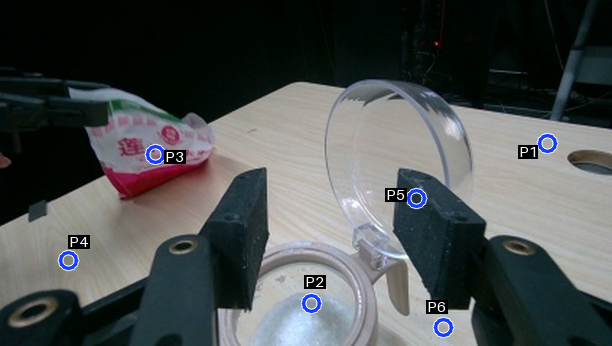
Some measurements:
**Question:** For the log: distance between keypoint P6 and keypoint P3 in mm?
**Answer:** 332 mm

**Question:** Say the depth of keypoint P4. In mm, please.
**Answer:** 339 mm

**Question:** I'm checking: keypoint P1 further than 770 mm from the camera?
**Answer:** No

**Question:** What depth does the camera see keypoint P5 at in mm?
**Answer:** 88 mm

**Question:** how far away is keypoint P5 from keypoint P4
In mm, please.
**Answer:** 393 mm

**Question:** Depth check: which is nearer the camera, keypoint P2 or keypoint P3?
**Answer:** Keypoint P2

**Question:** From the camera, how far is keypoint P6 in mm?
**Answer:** 220 mm

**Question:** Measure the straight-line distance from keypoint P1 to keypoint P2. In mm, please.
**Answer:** 370 mm

